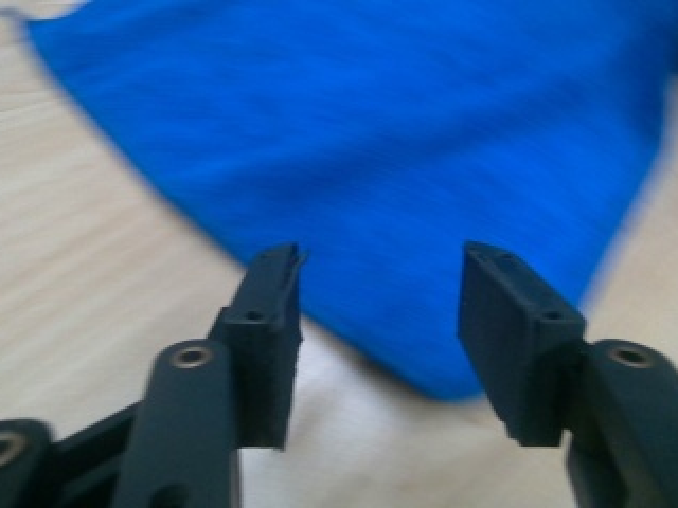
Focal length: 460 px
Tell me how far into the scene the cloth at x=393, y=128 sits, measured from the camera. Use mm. Looks like 198 mm.
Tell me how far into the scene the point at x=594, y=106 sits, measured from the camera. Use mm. Looks like 212 mm.
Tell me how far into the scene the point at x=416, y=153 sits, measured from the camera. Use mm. Looks like 190 mm.
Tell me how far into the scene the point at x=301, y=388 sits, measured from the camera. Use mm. Looks like 139 mm.
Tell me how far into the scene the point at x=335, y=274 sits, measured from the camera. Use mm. Looks like 159 mm.
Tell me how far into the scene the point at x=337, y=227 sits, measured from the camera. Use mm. Looks like 169 mm.
